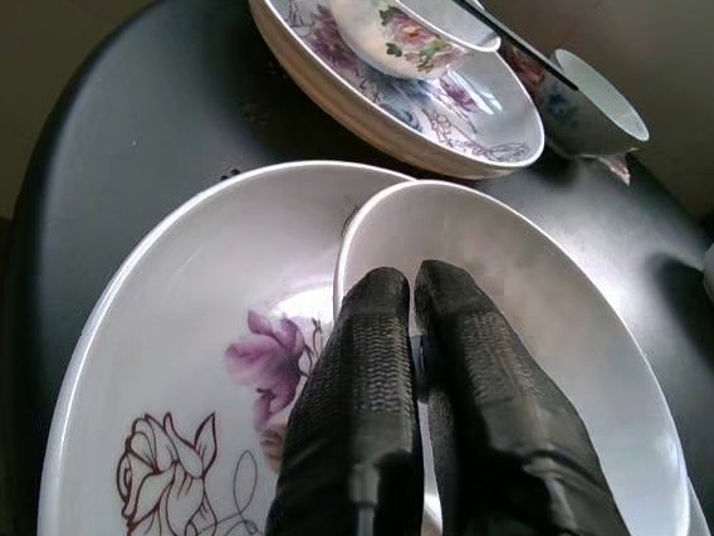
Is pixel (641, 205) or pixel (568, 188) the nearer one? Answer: Pixel (568, 188), it seems.
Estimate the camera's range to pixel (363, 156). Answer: Looks like 27.1 centimeters.
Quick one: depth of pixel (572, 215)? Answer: Maybe 38.8 centimeters.
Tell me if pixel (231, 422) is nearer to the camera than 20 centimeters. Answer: Yes
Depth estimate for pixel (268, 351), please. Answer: 16.6 centimeters from the camera.
